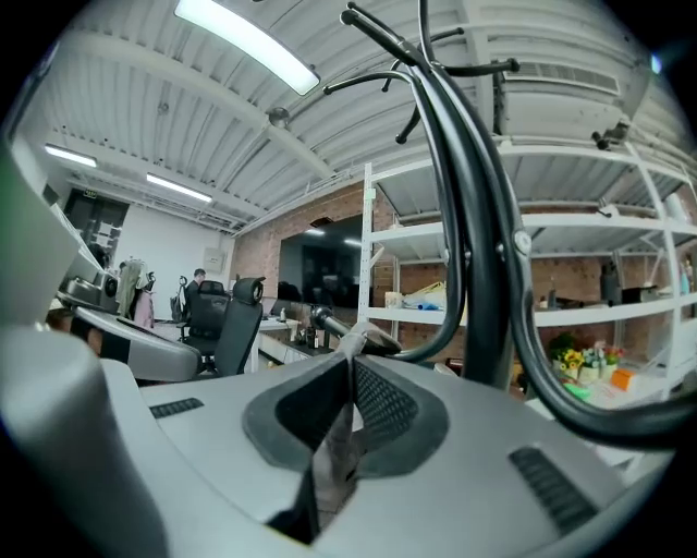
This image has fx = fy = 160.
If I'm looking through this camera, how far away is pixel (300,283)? 152.9 centimetres.
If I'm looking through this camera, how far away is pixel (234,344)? 73.3 centimetres.
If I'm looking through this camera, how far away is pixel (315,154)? 181.7 centimetres.
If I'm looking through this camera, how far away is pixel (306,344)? 138.6 centimetres.
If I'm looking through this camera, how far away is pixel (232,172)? 208.7 centimetres.
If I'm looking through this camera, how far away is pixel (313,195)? 219.8 centimetres.
